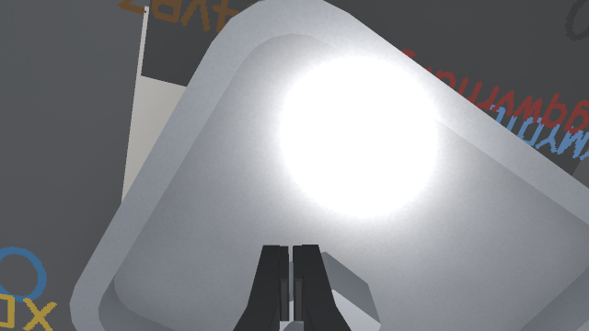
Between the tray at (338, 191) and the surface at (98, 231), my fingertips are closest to the tray.
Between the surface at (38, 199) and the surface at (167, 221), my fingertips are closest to the surface at (167, 221).
